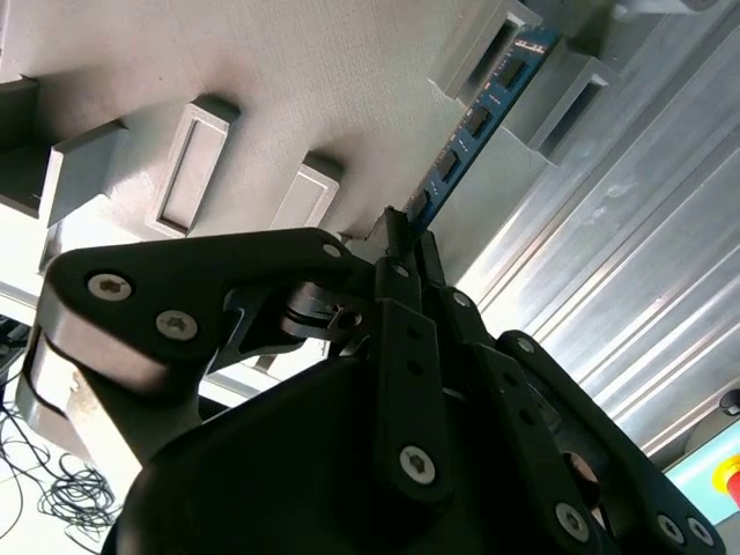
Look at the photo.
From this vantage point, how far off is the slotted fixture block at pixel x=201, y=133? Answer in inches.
7.0 in or so.
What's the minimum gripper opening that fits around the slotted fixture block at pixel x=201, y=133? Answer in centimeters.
About 1.7 cm, judging by the image.
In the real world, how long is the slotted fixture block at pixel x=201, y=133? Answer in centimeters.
My estimate is 6.2 cm.
